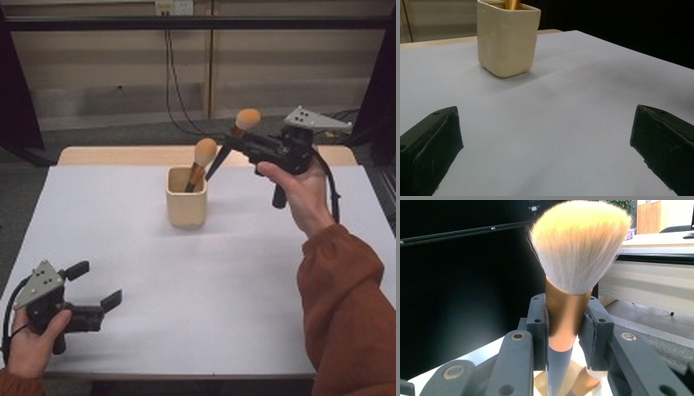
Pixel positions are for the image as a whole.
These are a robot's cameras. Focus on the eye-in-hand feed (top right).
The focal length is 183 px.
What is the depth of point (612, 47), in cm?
57.4
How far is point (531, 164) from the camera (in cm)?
18.1
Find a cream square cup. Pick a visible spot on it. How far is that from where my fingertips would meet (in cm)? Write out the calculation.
Where the fingertips would meet: pixel (543, 113), depth ≈ 11.4 cm
Cream square cup: pixel (507, 38), depth ≈ 26.8 cm
Forward = object depth - fingertip depth = 26.8 - 11.4 = 15.4 cm
Right of the fingertips ≈ -4.0 cm
Down from the fingertips ≈ -10.0 cm
Straight-line distance = √(forward² + right² + down²) = √(15.4² + (-4.0)² + (-10.0)²) = 18.8 cm
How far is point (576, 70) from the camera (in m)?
0.387
